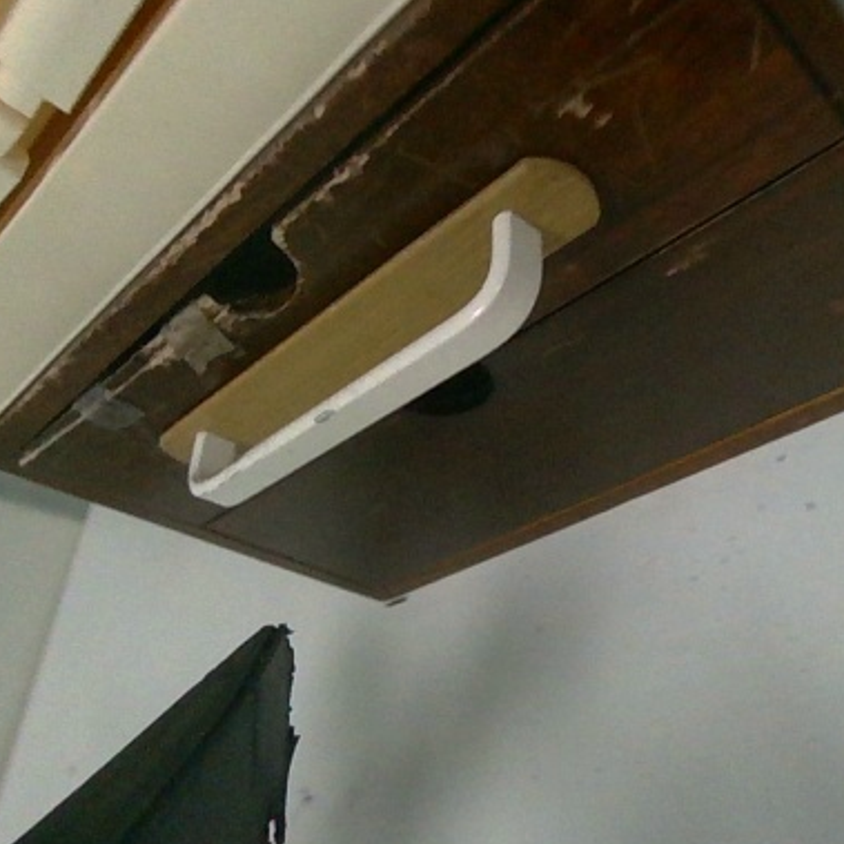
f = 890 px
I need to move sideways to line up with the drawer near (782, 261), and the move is 6 centimetres to the right.
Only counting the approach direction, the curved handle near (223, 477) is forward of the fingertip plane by 17 centimetres.
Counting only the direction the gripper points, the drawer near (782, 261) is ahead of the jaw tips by 17 centimetres.
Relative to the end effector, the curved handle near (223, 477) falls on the left.
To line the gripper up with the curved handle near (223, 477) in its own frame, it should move 11 centimetres to the left and 9 centimetres down.
